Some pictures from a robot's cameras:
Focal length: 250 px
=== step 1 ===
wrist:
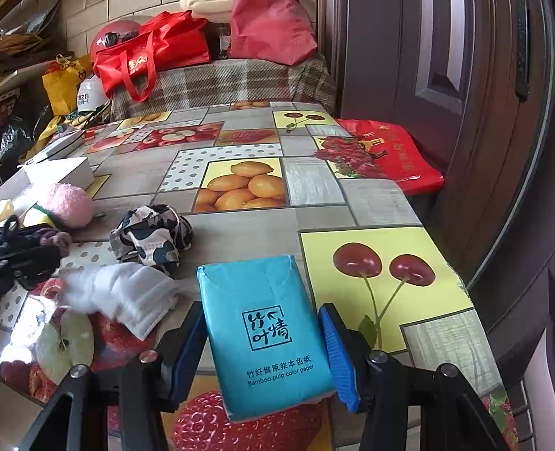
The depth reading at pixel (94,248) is 8.0 inches.
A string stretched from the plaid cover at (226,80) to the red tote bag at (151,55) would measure 9.8 inches.
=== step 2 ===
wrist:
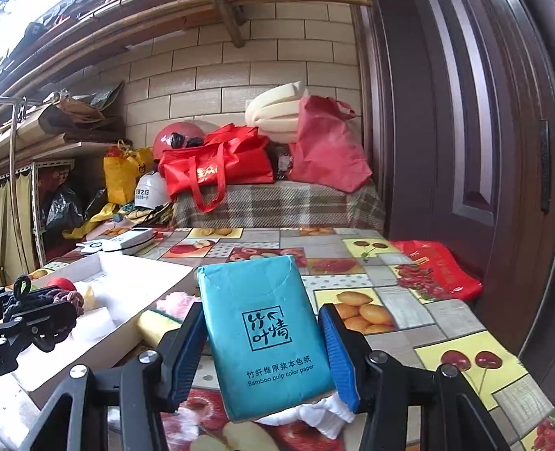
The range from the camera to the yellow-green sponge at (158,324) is 8.9 inches.
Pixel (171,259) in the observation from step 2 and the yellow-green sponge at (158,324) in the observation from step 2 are 12.2 inches apart.
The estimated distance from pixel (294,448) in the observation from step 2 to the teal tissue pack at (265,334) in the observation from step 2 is 4.9 inches.
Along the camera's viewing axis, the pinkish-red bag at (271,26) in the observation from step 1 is 21.8 inches out.
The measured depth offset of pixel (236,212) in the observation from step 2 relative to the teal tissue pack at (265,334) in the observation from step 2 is 30.2 inches.
